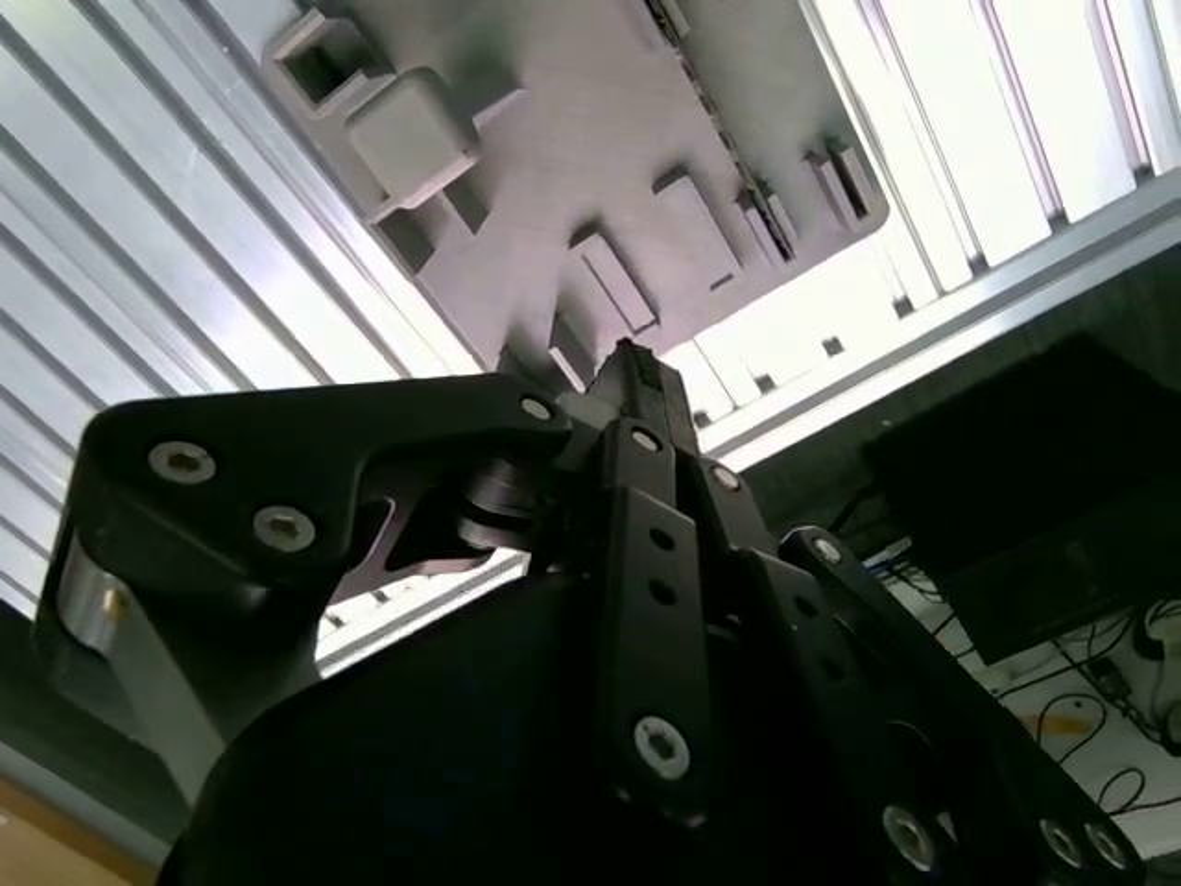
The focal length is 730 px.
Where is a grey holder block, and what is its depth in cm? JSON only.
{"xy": [322, 54], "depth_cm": 30.2}
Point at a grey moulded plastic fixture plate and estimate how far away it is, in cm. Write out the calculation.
Pixel: (670, 143)
Edge pixels: (375, 230), (811, 36)
Span in pixels = √((811 - 375)² + (230 - 36)²) = 477 px
True span ≈ 20.4 cm
Depth = focal length · true span / span in pixels = 730 · 20.4 / 477 = 31.2 cm
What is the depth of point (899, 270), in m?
0.363
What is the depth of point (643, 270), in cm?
35.8
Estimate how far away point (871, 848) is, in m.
0.064
